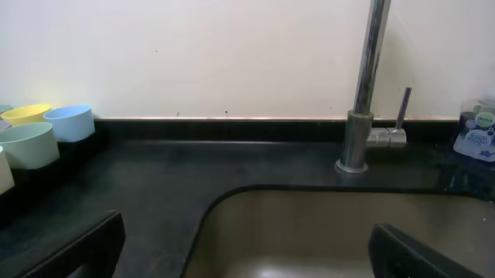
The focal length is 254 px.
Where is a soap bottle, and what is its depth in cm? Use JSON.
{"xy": [478, 132], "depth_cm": 39.2}
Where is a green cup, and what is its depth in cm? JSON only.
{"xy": [29, 144], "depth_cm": 36.7}
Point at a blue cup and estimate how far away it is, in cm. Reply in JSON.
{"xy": [69, 122], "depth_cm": 43.9}
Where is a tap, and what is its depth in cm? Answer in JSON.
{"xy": [363, 92], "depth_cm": 35.7}
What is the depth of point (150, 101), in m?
0.499
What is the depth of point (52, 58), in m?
0.475
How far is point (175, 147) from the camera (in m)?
0.496
